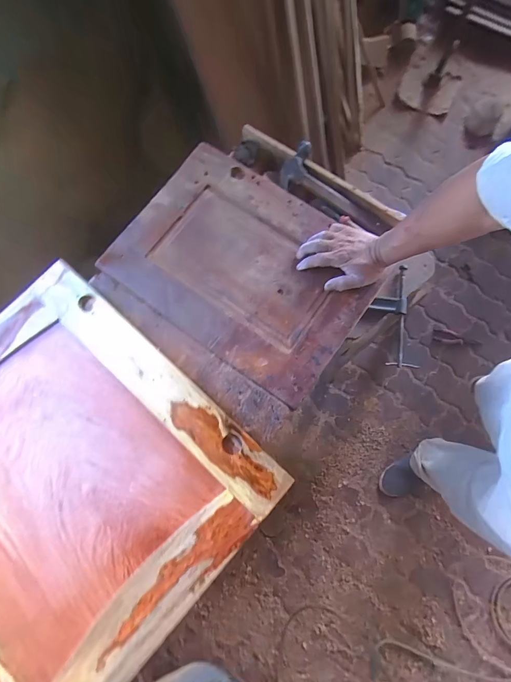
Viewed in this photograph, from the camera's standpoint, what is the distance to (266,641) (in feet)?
3.679

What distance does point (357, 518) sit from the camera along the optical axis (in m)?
1.189

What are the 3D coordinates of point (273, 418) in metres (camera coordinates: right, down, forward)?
(0.033, 0.136, 0.605)

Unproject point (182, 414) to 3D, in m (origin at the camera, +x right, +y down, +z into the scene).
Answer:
(-0.122, 0.124, 0.592)

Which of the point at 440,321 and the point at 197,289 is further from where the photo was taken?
the point at 440,321

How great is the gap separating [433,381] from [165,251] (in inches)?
42.02

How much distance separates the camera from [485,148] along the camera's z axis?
1426 millimetres

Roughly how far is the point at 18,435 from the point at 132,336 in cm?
25.0

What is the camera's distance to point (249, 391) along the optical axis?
616mm

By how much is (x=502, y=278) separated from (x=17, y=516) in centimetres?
160.1

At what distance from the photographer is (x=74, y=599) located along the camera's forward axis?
54.5cm

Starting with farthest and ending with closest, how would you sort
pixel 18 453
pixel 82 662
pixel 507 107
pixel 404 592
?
pixel 507 107 > pixel 404 592 > pixel 18 453 > pixel 82 662

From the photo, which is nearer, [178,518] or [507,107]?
[178,518]

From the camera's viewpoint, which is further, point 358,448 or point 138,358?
point 358,448

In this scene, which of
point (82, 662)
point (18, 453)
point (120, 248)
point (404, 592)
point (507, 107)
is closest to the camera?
point (82, 662)

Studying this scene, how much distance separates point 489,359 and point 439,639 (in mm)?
943

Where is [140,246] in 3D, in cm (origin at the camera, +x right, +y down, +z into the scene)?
(-22.4, -18.6, 69.0)

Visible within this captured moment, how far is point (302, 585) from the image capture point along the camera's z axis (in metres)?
1.146

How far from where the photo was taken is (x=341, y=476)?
4.016ft

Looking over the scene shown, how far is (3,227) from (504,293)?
6.301ft

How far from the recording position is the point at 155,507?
1.860 ft

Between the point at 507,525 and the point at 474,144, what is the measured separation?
1525 millimetres

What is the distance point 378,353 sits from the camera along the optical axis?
1314mm
